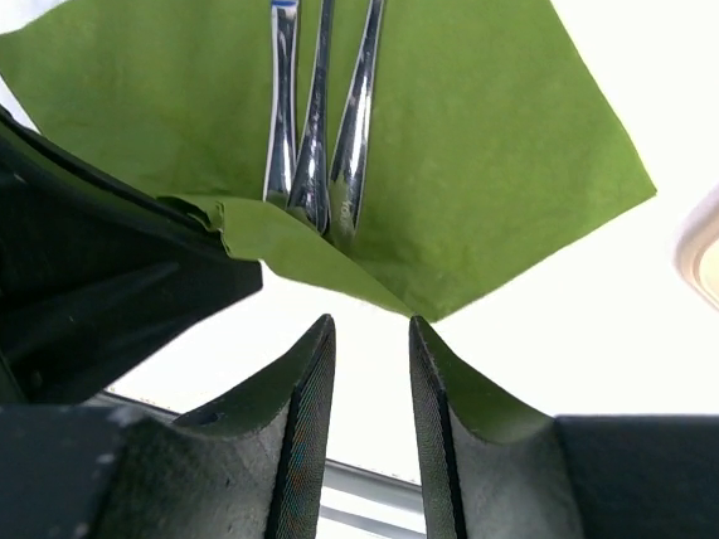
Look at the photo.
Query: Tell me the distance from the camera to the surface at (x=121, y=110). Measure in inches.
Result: 8.5in
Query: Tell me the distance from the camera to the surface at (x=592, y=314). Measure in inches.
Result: 8.0in
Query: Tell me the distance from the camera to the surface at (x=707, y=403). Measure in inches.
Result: 7.9in
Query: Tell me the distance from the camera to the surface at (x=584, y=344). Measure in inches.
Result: 8.1in
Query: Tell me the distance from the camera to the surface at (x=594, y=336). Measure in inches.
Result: 8.0in
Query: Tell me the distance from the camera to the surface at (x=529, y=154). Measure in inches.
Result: 7.6in
